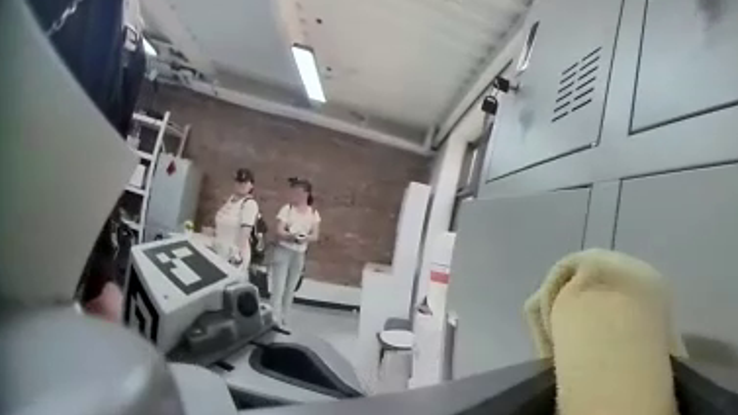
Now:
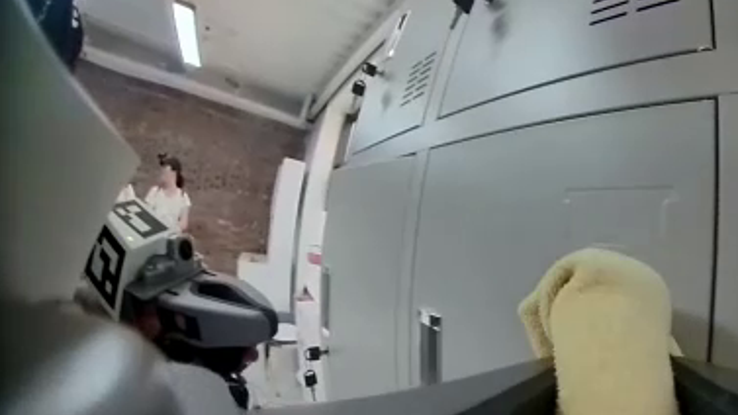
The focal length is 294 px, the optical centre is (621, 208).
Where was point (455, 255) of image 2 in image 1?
hidden
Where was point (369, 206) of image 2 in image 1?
[512, 252]
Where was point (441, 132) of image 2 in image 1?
[635, 155]
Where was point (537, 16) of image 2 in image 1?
out of view
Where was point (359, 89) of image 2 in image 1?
[491, 106]
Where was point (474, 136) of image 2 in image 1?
[731, 161]
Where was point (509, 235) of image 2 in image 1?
out of view
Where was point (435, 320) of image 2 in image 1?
out of view
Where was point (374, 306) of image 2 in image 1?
hidden
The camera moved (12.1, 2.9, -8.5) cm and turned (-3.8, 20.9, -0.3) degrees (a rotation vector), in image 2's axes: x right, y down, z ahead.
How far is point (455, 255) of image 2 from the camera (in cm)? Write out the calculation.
Same point in image 1: hidden, so can't triangulate
Estimated depth ≈ 21.2 cm
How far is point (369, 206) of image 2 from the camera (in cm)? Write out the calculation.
Same point in image 1: (512, 252)
Lens distortion: too large to triangulate
Estimated depth ≈ 31.1 cm
